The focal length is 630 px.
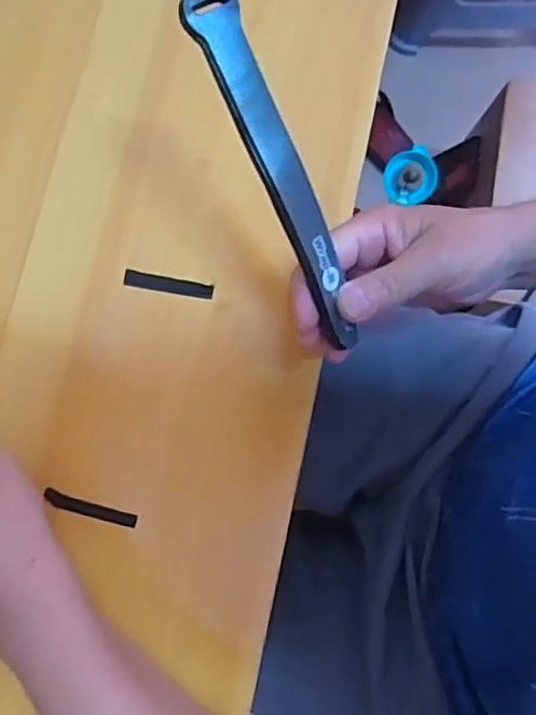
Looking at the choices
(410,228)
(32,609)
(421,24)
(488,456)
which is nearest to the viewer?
(32,609)

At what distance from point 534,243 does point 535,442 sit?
11.7cm

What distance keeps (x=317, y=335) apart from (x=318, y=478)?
0.612 ft

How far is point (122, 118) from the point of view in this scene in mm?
452

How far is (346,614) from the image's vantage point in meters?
0.550

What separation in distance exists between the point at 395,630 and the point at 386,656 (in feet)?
0.060

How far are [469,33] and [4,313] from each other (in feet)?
2.908

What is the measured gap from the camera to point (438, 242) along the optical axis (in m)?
0.350

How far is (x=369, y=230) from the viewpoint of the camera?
35.7cm

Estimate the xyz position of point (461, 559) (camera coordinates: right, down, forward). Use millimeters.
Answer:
(129, 134, 434)

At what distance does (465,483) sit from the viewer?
448mm

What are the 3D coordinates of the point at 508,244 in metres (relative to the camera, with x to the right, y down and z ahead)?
(0.137, -0.065, 0.358)

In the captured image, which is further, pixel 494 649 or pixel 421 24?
pixel 421 24

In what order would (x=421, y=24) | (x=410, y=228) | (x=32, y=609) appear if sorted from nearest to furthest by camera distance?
(x=32, y=609) → (x=410, y=228) → (x=421, y=24)

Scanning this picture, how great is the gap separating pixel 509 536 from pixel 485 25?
861mm

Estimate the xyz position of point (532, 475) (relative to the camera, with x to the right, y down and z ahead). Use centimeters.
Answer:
(15.0, 6.6, 36.7)

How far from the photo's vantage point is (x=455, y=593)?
0.439 m

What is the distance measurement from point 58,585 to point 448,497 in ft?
0.901

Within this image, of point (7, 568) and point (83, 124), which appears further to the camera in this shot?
point (83, 124)

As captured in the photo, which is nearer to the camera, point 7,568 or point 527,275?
point 7,568

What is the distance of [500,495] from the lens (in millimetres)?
390

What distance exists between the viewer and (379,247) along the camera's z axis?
0.358 metres

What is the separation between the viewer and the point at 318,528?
0.581 m
